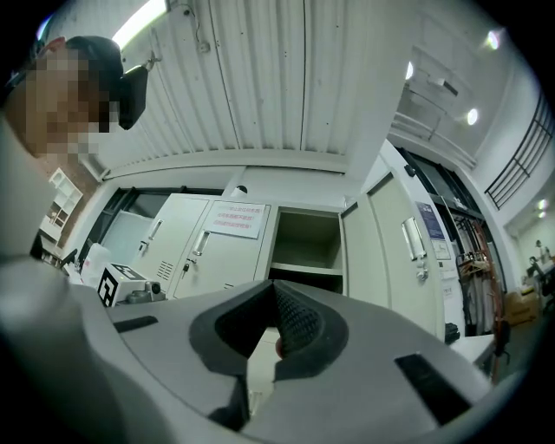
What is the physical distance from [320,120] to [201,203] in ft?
4.188

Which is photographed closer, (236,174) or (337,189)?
(337,189)

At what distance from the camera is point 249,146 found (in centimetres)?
144.1

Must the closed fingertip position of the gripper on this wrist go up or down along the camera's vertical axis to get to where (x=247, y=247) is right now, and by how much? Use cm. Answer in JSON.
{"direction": "down", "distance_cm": 4.7}

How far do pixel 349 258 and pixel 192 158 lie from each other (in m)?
2.014

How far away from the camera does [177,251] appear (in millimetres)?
430

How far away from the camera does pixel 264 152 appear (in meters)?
1.400

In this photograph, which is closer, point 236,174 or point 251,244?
point 251,244

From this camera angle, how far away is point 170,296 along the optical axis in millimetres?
336

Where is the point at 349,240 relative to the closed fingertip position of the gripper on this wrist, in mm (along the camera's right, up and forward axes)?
(256, -24, 301)

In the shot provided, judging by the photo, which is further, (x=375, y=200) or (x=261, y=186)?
(x=261, y=186)

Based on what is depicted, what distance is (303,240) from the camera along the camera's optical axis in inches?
30.14

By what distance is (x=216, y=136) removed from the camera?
1348mm

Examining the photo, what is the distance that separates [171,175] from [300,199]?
1.883 m

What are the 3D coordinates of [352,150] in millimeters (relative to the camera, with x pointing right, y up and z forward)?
(740, 650, 1077)

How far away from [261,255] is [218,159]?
1467 mm

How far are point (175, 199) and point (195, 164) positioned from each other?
3.793 feet

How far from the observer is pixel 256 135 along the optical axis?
4.268 feet

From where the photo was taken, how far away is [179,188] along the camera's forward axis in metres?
1.728

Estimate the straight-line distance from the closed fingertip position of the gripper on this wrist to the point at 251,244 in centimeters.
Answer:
34.2

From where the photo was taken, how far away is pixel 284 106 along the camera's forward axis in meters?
1.012

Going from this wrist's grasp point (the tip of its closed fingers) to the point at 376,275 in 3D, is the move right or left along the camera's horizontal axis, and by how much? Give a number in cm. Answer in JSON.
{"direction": "right", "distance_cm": 25.6}

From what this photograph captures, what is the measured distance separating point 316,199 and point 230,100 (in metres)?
1.284

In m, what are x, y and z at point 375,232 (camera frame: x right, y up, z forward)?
(0.268, -0.040, 0.300)

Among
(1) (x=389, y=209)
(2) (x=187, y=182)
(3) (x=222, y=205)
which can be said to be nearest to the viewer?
(1) (x=389, y=209)

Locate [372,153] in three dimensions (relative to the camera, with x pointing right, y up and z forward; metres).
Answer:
(0.878, 0.581, 0.963)

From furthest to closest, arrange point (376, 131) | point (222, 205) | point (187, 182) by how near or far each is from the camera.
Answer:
1. point (187, 182)
2. point (376, 131)
3. point (222, 205)
